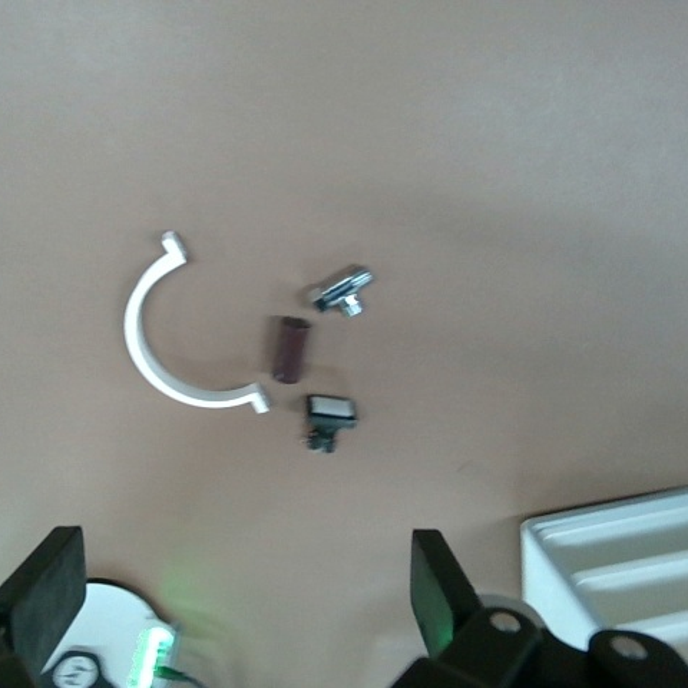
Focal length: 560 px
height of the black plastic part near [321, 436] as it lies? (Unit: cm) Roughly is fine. around 3cm
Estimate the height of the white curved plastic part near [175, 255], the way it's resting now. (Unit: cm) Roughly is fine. around 2cm
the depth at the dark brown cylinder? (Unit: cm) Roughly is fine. around 54cm
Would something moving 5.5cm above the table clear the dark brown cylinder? yep
